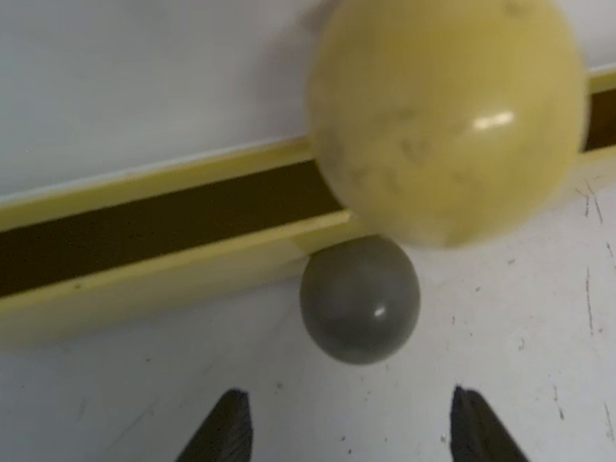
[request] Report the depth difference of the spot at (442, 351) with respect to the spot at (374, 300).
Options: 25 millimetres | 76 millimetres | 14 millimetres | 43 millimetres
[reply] 43 millimetres
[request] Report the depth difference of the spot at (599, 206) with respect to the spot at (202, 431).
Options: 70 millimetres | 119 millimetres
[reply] 70 millimetres
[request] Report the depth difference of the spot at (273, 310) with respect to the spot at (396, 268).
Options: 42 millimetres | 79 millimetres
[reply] 42 millimetres
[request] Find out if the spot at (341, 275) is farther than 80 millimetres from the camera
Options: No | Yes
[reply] Yes
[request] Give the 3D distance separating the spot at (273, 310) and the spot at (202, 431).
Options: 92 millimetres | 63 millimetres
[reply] 63 millimetres
